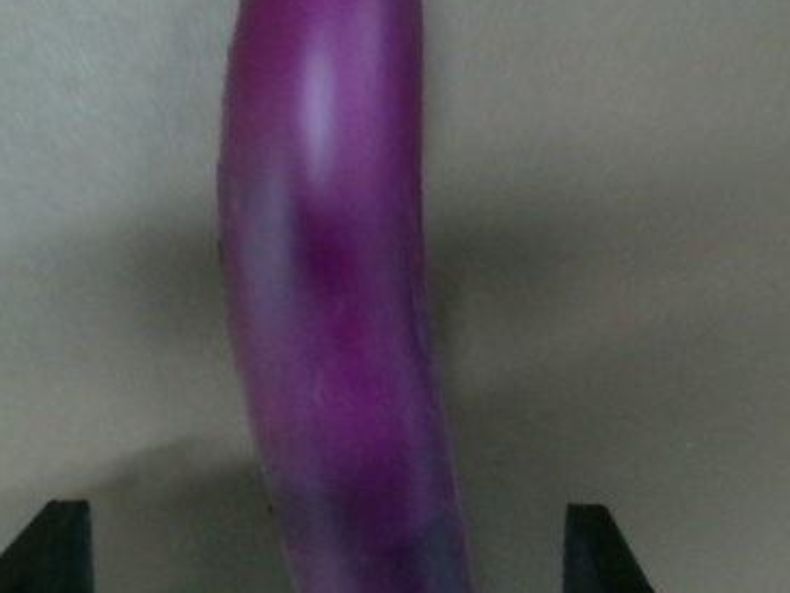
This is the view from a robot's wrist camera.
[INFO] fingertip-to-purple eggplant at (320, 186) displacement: 1 mm to the left, 67 mm up, 4 mm back.
